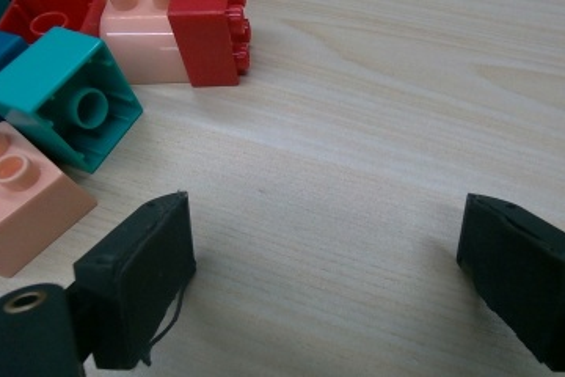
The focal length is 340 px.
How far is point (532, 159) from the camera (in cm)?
12.1
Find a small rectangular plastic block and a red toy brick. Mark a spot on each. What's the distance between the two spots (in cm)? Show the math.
Small rectangular plastic block: pixel (61, 95), depth: about 10.1 cm
Red toy brick: pixel (209, 22), depth: about 11.3 cm
Offset across the image: about 4.9 cm
Depth offset = 11.3 - 10.1 = 1.2 cm
Total distance = sqrt(offset across the image^2 + depth offset^2) = sqrt(4.9^2 + 1.2^2) = 5.0 cm
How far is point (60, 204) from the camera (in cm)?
10.1
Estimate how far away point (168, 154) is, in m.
0.122
